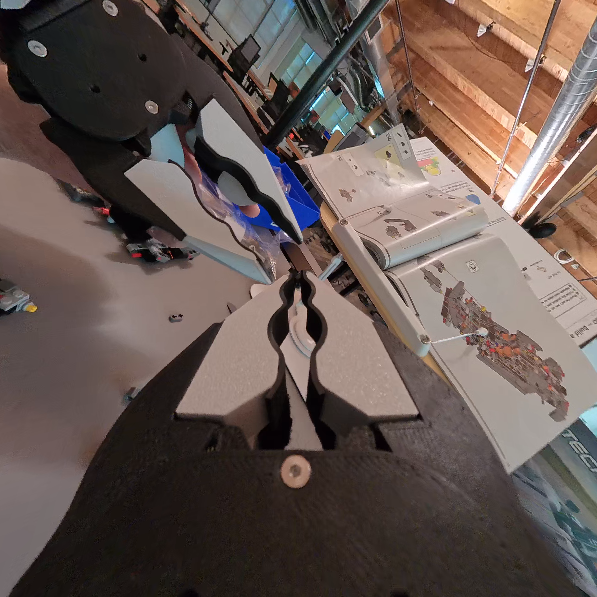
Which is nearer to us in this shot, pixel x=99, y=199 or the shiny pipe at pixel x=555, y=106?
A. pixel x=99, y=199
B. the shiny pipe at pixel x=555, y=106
A
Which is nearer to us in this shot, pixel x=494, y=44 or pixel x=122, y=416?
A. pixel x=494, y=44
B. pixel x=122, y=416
B
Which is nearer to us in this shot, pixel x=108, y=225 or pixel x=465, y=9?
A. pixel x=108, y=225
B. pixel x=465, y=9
A
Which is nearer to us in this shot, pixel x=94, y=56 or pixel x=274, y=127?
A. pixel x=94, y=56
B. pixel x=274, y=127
A
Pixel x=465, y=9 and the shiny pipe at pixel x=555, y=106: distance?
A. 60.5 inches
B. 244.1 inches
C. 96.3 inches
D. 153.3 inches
C
